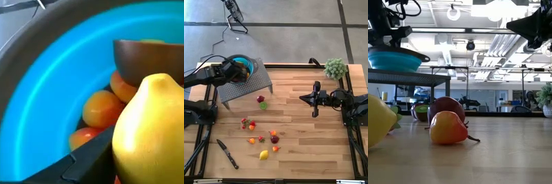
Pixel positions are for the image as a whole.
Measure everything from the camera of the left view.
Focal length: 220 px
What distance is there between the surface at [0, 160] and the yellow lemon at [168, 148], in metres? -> 0.096 m.
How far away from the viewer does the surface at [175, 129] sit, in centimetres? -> 6.2 cm.
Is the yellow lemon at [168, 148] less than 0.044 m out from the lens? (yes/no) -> No.
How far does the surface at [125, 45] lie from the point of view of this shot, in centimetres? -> 13.3 cm.
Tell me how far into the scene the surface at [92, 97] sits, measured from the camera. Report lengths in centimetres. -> 17.0 cm.
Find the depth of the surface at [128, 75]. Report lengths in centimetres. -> 14.1 cm.
